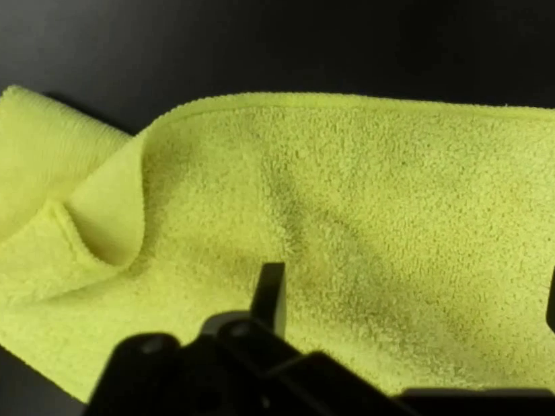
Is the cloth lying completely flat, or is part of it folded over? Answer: Part of it is folded over, on the left
Is the surface at (431, 98) out past 0.47 m from the camera? Reply YES or NO. Answer: NO.
If I'm looking through this camera, how far away is the surface at (2, 275)? Answer: Approximately 0.229 m.
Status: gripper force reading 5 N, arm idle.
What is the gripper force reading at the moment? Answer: The gripper force reading is 5 N.
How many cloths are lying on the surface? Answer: One
Camera distance of the yellow cloth at pixel (432, 188)? Answer: Approximately 0.221 m.
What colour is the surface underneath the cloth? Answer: Black
